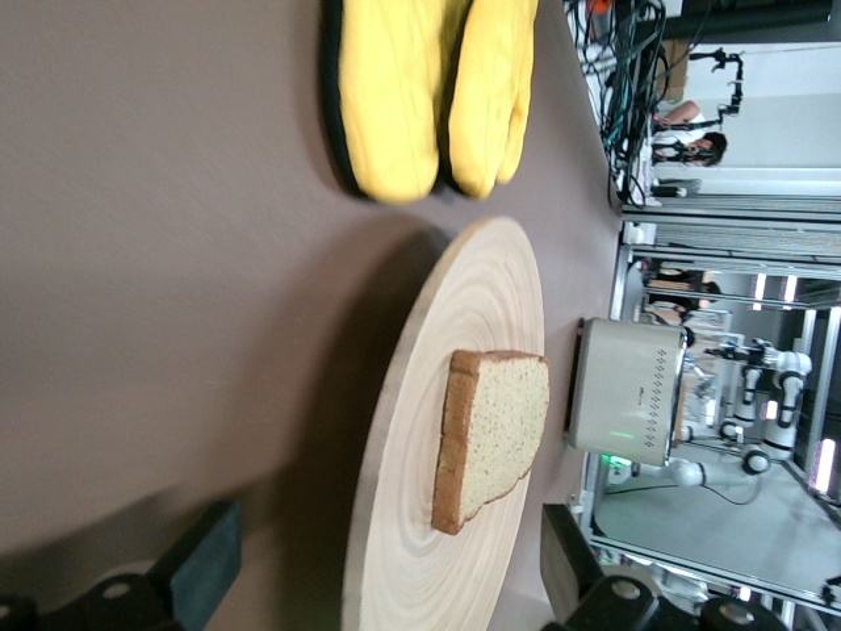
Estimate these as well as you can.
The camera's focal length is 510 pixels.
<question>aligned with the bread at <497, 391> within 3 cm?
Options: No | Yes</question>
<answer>No</answer>
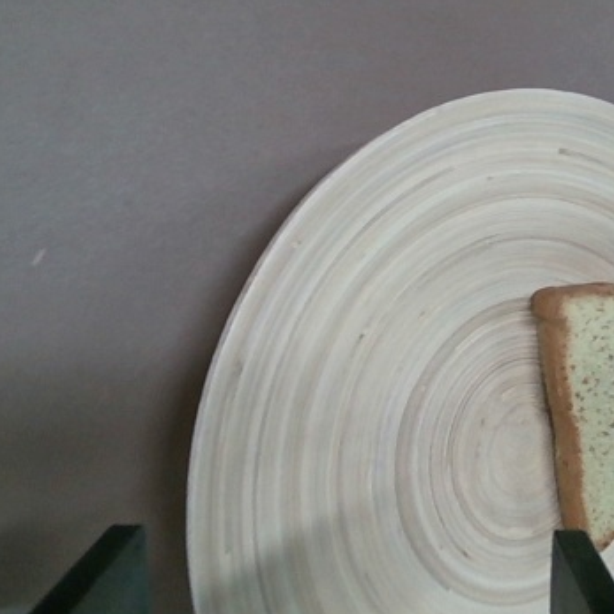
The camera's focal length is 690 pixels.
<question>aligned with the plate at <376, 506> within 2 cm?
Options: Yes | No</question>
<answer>No</answer>
